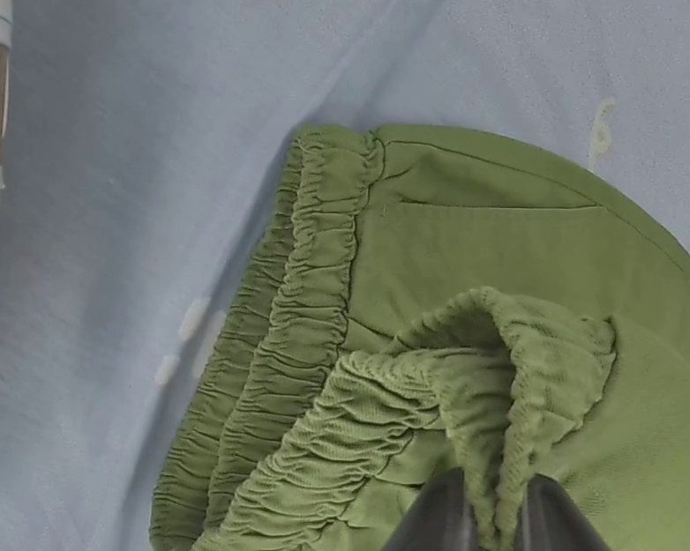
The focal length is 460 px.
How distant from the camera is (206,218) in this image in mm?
160

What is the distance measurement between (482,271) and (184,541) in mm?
161

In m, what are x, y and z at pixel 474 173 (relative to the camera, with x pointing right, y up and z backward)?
(0.055, 0.045, -0.191)

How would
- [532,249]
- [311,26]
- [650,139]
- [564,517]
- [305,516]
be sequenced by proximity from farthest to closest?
[650,139] > [532,249] > [311,26] > [305,516] > [564,517]

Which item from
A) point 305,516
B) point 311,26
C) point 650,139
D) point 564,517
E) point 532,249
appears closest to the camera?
point 564,517

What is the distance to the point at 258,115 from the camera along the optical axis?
158 millimetres

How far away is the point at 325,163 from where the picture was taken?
15.7 cm

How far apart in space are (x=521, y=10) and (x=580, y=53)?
0.052 meters

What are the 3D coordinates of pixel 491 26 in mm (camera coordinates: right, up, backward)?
(63, 116, -187)

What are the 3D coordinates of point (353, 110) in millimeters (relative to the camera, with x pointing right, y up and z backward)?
(1, 63, -172)

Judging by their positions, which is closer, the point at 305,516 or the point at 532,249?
the point at 305,516

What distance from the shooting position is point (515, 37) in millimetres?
194

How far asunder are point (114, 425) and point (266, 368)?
0.066m

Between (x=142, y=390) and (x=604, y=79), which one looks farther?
(x=604, y=79)

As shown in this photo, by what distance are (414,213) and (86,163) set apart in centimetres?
11.9

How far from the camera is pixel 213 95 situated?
0.150 metres

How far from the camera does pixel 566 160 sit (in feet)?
0.712

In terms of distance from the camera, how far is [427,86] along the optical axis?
0.599 feet

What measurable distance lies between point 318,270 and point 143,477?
107 millimetres

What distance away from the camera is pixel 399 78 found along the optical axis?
0.577ft

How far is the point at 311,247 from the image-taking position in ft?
0.520

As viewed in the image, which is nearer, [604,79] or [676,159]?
[604,79]

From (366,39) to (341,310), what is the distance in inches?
4.03
